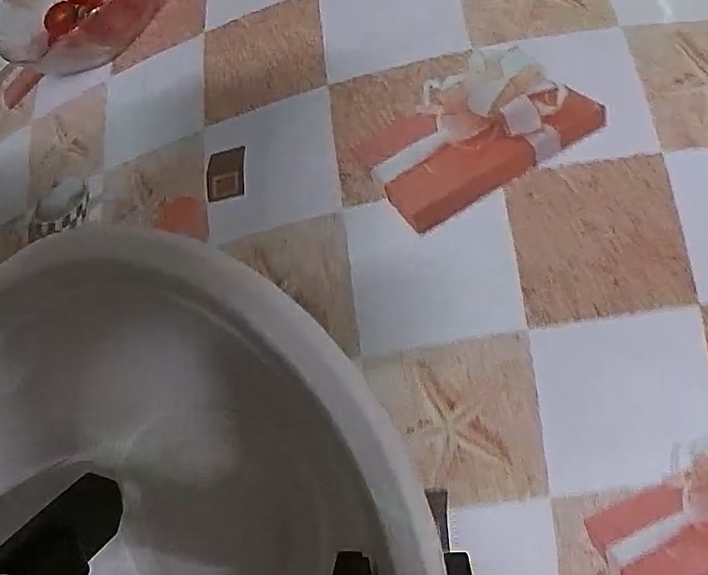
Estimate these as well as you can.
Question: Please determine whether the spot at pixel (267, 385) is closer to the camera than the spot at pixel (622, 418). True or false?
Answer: true

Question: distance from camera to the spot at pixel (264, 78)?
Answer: approximately 28.1 centimeters

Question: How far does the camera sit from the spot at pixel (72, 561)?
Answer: approximately 11.5 centimeters

